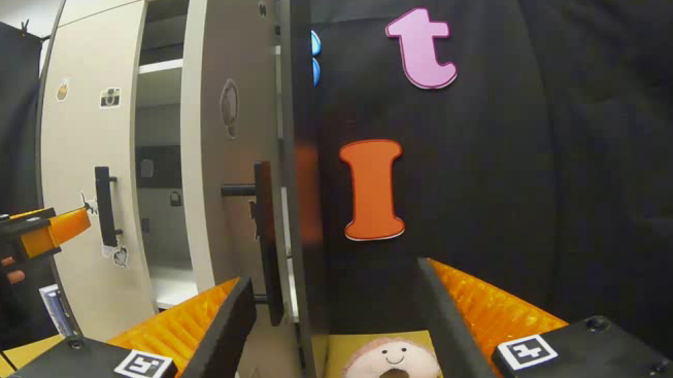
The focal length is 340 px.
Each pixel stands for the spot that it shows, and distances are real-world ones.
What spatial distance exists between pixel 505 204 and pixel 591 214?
0.894 feet

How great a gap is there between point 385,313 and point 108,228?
83.6 centimetres

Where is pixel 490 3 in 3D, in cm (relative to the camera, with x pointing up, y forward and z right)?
(67.0, 84.0, 52.7)

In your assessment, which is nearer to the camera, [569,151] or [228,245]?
[228,245]

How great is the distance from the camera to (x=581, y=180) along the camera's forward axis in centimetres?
74.9

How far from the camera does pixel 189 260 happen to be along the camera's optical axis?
799 mm

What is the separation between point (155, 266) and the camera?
2.358ft

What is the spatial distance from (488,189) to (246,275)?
2.673 ft

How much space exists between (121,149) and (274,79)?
29.2 cm

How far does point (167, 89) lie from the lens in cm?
58.1

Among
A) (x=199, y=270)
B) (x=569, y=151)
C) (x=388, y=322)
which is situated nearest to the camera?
(x=199, y=270)

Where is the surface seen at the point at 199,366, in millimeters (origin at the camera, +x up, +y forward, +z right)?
(-63, 80, -40)

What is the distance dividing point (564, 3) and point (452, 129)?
0.60 metres

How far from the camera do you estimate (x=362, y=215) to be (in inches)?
37.82

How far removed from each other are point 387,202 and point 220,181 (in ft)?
2.46

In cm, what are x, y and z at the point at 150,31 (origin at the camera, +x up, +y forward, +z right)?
(39.4, 58.6, -43.2)

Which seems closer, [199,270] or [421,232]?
[199,270]

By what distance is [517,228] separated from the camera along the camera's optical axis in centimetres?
88.4

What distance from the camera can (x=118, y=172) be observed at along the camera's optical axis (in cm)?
46.3

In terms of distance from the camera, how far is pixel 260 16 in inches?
13.70

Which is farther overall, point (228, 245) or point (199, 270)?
point (228, 245)

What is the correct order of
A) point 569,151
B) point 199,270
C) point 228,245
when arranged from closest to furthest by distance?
1. point 199,270
2. point 228,245
3. point 569,151

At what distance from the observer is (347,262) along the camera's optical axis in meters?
0.98
